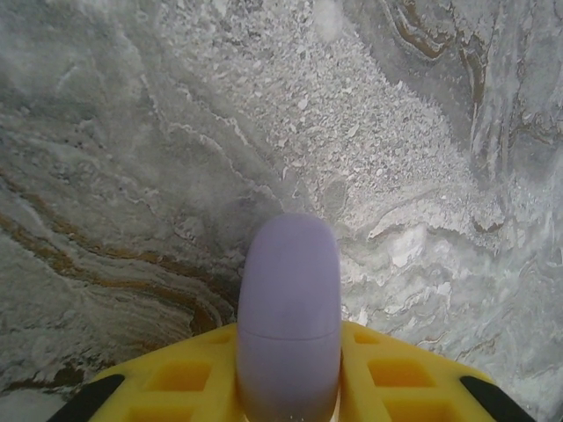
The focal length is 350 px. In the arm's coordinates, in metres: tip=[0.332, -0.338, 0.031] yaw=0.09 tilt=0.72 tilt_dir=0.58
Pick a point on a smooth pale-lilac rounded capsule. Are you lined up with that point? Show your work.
Smooth pale-lilac rounded capsule: at (288, 309)
Spot straight below the gripper: (261, 322)
Error right in the picture ≈ -0.015 m (measured in the arm's xy plane; from this camera angle, the point appears right of the landing spot)
Error up in the picture ≈ 0.019 m
Picture right, in the arm's axes = (cos(yaw), sin(yaw)) = (cos(0.09), sin(0.09)) = (0.996, 0.090)
Picture up, in the arm's axes = (-sin(yaw), cos(yaw)) = (-0.090, 0.996)
Move = error right × picture right + error up × picture up = -0.015 × (0.996, 0.090) + 0.019 × (-0.090, 0.996) = (-0.017, 0.018) m
New position = tip + move = (0.332, -0.338) + (-0.017, 0.018) = (0.315, -0.320) m
Distance to move = √((-0.017)² + 0.018²) = 0.025 m
Lined up (within 0.02 m)? 0.025 ≥ 0.02, so no
